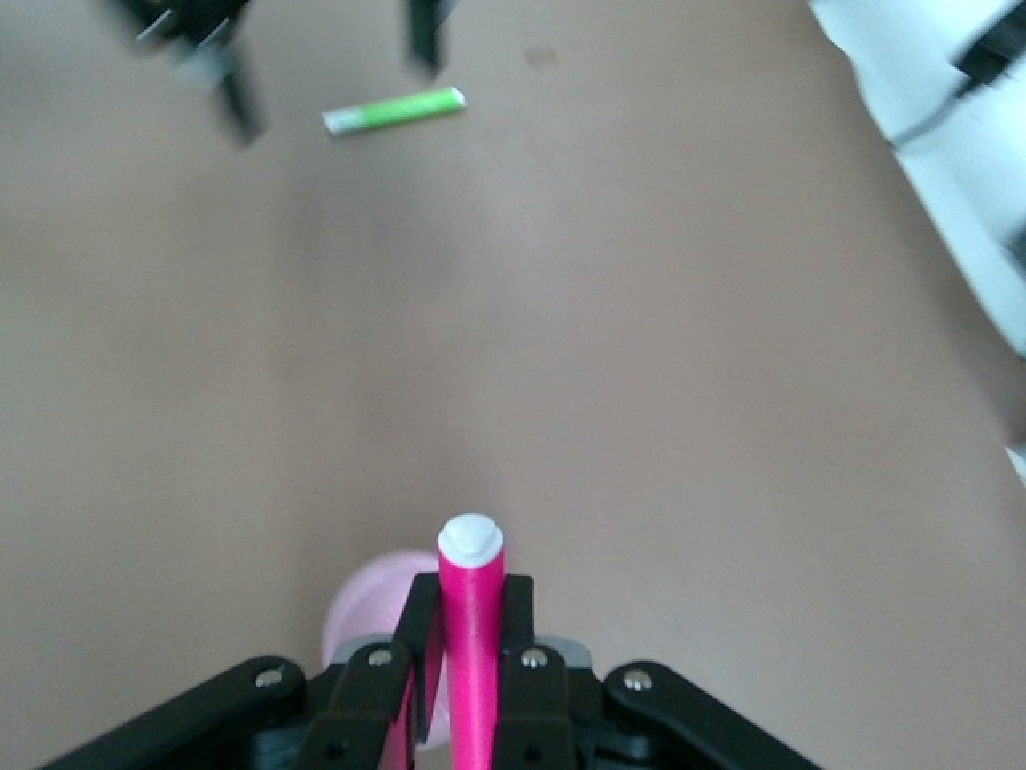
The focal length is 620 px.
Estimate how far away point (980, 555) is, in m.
0.41
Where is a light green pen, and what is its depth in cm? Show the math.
Pixel: (446, 100)
Endpoints: (326, 125), (464, 96)
Apparent size = √((464 − 326)² + (125 − 96)²) = 141 px
True size ≈ 13.6 cm
Depth = focal length × true size ÷ apparent size = 620 × 13.6 ÷ 141 = 59.8 cm
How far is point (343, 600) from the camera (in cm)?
34.2
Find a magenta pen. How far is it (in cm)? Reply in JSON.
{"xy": [472, 557], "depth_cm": 14.3}
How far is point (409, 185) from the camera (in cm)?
56.1
